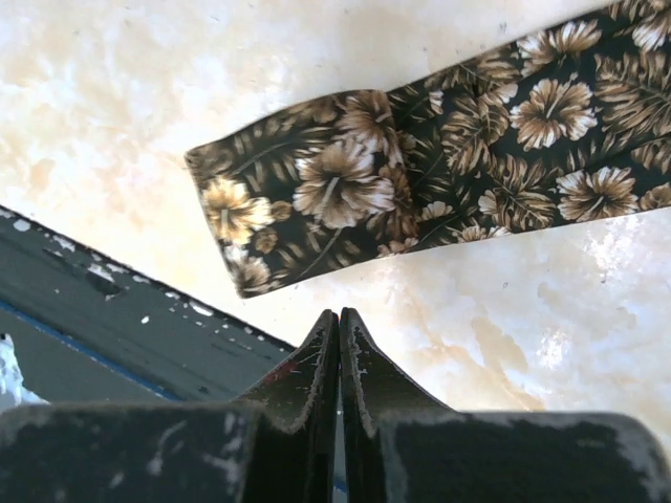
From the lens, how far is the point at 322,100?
13.9 centimetres

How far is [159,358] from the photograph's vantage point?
25.5 cm

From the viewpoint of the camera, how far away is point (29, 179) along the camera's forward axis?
0.842 feet

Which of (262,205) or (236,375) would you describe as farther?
(236,375)

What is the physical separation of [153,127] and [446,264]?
0.491 feet

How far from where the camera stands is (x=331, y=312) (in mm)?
139

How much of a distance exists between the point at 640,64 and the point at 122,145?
0.719 ft

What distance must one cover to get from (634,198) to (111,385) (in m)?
0.277

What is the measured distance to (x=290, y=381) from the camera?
86mm

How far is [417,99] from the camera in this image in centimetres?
16.3

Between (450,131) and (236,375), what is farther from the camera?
(236,375)

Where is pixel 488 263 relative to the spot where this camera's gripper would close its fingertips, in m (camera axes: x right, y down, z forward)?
(0.059, -0.017, 0.028)

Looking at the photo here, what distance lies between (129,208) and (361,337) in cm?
17.2

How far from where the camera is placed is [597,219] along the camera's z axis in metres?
0.158

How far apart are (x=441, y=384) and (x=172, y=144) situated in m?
0.166

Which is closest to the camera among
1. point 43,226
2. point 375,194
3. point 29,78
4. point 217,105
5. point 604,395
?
point 375,194

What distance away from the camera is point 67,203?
252 millimetres

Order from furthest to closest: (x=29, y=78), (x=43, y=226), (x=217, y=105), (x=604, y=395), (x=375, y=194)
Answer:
(x=43, y=226), (x=29, y=78), (x=217, y=105), (x=604, y=395), (x=375, y=194)

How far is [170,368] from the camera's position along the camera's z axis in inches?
10.02

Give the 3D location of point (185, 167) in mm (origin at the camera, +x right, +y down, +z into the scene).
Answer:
(-71, -40, 217)

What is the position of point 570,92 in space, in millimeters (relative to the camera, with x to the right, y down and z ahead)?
(75, -51, 141)

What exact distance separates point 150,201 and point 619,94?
0.205 metres

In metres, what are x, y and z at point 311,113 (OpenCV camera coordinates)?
(-0.007, -0.042, 0.139)

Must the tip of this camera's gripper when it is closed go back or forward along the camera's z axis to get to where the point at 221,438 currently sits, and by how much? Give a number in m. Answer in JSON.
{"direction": "back", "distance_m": 0.117}

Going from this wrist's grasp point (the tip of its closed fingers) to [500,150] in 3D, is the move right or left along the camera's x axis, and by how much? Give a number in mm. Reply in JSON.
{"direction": "right", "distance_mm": 55}

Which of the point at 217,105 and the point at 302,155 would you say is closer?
the point at 302,155

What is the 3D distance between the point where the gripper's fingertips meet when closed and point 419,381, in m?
0.075
